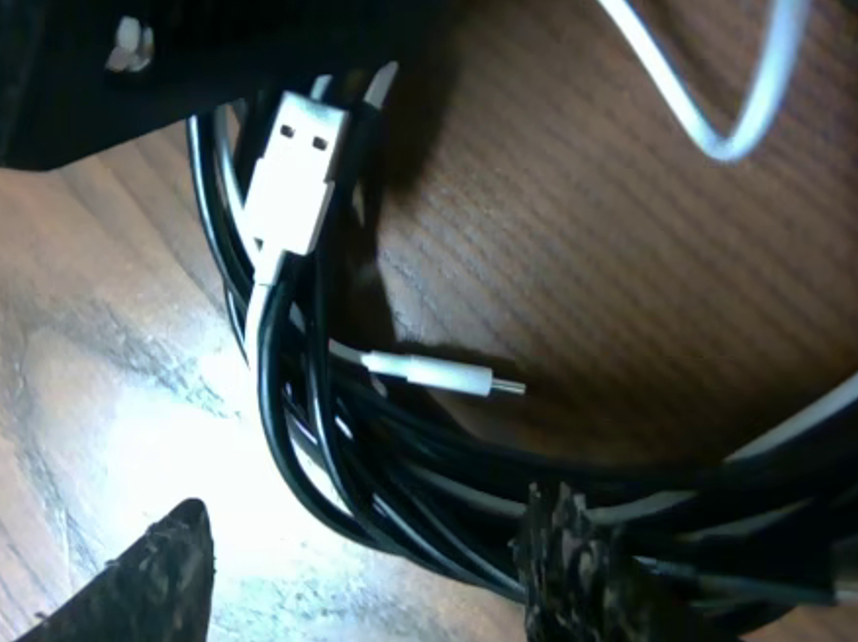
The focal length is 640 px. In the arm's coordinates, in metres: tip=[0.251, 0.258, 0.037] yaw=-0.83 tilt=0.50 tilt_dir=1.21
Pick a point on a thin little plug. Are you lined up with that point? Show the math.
Thin little plug: at (461, 380)
Where the gripper would land: (392, 507)
Offset right in the image ≈ 0.013 m
Offset up in the image ≈ 0.025 m
Image right, in the arm's axes = (cos(yaw), sin(yaw)) = (cos(-0.83), sin(-0.83)) = (0.675, -0.738)
Image up, in the arm's axes = (-sin(yaw), cos(yaw)) = (0.738, 0.675)
Move = offset right × image right + offset up × image up = 0.013 × (0.675, -0.738) + 0.025 × (0.738, 0.675) = (0.027, 0.007) m
New position = tip + move = (0.251, 0.258) + (0.027, 0.007) = (0.278, 0.265) m
Length of the move = √(0.027² + 0.007²) = 0.028 m
Lined up (within 0.02 m)? 0.028 ≥ 0.02, so no
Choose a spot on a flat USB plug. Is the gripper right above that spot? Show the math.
Flat USB plug: at (300, 157)
Where the gripper would land: (392, 507)
Offset right in the image ≈ -0.014 m
Offset up in the image ≈ 0.065 m
Image right, in the arm's axes = (cos(yaw), sin(yaw)) = (cos(-0.83), sin(-0.83)) = (0.675, -0.738)
Image up, in the arm's axes = (-sin(yaw), cos(yaw)) = (0.738, 0.675)
Move = offset right × image right + offset up × image up = -0.014 × (0.675, -0.738) + 0.065 × (0.738, 0.675) = (0.039, 0.054) m
New position = tip + move = (0.251, 0.258) + (0.039, 0.054) = (0.290, 0.312) m
Length of the move = √(0.039² + 0.054²) = 0.067 m
Lined up (within 0.02 m)? 0.067 ≥ 0.02, so no
